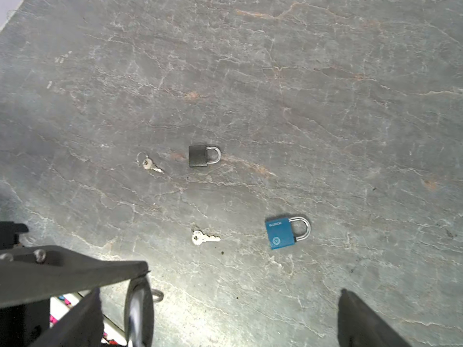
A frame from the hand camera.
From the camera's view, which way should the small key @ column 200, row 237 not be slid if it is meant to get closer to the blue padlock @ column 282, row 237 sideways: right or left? left
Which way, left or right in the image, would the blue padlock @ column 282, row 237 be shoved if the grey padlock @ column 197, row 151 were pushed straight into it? right
